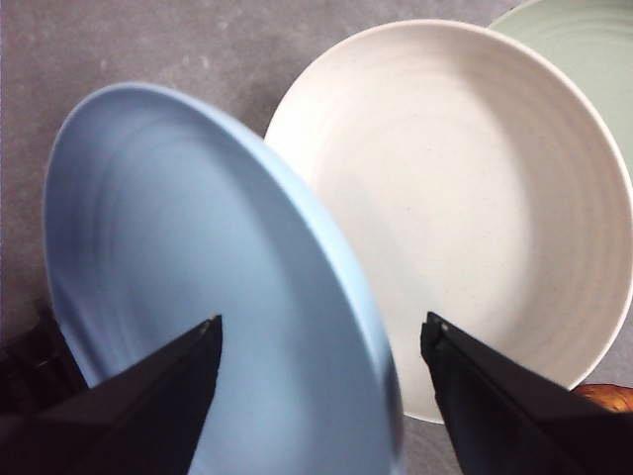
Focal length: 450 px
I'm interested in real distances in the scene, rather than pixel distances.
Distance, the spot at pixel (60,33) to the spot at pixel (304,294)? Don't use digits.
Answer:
three hundred sixteen millimetres
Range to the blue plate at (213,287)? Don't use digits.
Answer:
one hundred eighty-six millimetres
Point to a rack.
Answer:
rack not found
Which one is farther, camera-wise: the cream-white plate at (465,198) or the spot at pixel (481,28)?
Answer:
the cream-white plate at (465,198)
